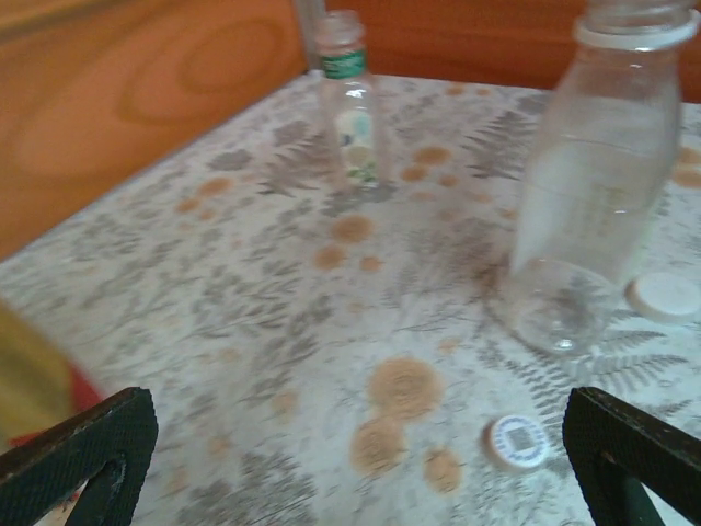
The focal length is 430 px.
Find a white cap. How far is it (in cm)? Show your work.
Position in the image: (515, 439)
Opposite edges: (486, 442), (548, 442)
Apparent span = 548 - 486 = 62 px
Real span ≈ 3.1 cm
Depth = focal length * real span / apparent span = 430 * 3.1 / 62 = 21.5 cm
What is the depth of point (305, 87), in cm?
69.6
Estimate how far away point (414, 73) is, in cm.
69.1
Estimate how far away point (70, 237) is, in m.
0.465
